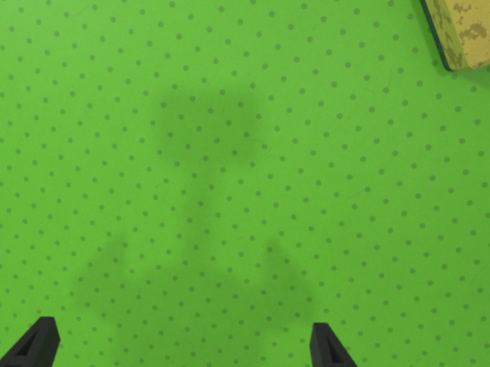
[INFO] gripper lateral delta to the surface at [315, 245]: 6 centimeters to the right
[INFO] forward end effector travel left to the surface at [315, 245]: 10 centimeters
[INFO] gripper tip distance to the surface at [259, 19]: 15 centimeters
